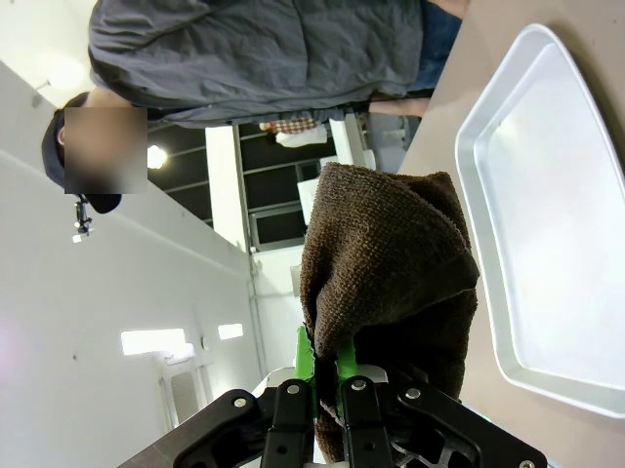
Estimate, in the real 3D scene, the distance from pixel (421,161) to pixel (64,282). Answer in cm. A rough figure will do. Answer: 214 cm.
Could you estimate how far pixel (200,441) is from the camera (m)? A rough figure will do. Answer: 0.08 m.
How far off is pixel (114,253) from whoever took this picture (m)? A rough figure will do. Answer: 2.46 m.
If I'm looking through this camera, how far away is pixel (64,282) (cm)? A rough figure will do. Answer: 184 cm.
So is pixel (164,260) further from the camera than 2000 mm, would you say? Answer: Yes.
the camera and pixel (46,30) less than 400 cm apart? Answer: Yes.
